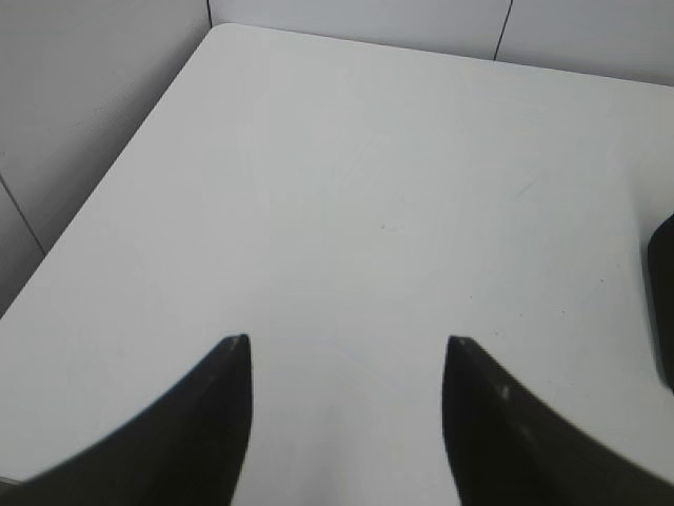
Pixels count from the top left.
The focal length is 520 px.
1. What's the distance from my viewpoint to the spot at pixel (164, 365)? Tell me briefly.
That's 335 millimeters.
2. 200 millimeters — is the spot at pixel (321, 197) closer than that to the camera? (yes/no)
No
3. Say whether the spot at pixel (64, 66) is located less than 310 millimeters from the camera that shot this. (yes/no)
No
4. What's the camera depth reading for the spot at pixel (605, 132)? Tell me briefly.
Depth: 564 millimeters.
